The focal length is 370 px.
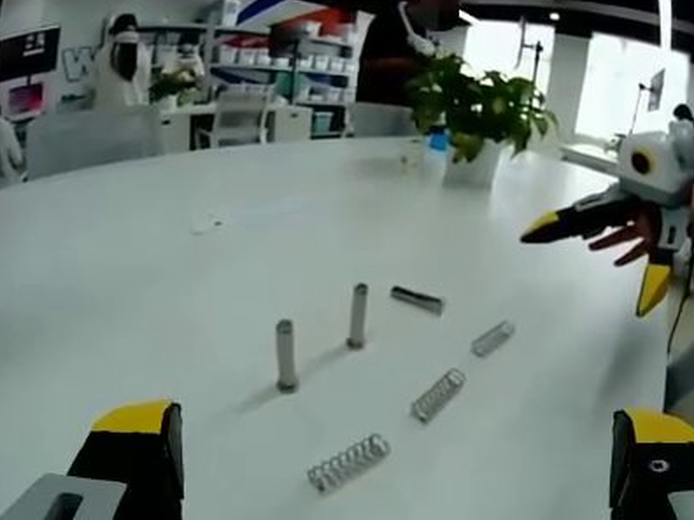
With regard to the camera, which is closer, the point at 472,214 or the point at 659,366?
the point at 659,366

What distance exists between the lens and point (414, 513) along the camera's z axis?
17.2 centimetres

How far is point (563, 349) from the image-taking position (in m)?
0.306

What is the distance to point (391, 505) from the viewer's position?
178mm

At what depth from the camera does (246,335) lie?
314 mm

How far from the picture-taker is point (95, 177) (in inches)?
29.40

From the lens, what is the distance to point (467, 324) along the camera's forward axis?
13.63 inches

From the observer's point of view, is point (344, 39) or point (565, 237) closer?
point (565, 237)

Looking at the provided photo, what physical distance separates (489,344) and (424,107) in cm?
76.1

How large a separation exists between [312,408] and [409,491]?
8.9cm

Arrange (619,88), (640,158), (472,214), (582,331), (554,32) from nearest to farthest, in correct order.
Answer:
(640,158)
(582,331)
(472,214)
(619,88)
(554,32)

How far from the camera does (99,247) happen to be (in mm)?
431

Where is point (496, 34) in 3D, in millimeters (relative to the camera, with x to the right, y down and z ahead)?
(2209, -3521, 4617)

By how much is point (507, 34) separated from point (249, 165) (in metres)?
5.484

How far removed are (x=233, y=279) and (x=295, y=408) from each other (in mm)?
194

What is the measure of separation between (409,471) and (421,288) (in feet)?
0.769

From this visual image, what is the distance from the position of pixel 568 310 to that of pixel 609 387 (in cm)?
13.1

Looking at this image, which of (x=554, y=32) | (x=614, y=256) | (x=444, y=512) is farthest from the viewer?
(x=554, y=32)

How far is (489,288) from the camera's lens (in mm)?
414

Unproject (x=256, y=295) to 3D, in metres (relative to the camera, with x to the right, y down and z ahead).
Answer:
(-0.094, 0.036, 0.374)

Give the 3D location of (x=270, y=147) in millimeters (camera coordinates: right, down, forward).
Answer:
(-256, -359, 1154)

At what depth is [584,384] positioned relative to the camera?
261mm

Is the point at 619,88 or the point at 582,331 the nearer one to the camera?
the point at 582,331
